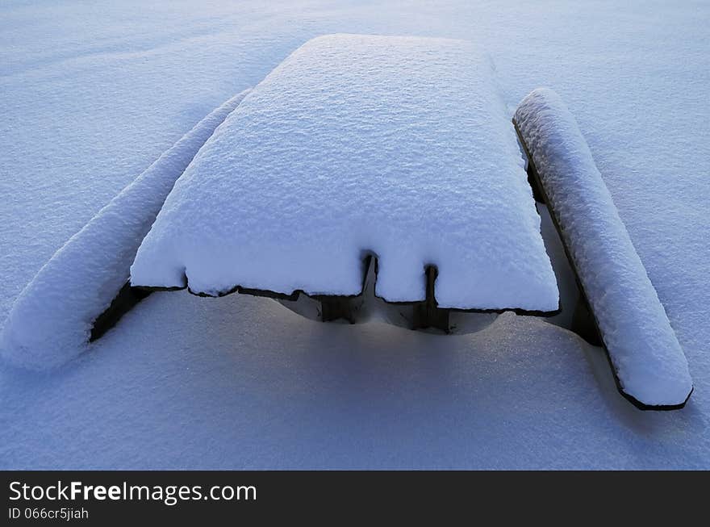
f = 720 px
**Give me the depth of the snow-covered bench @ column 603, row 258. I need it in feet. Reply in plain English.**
7.5 ft from the camera.

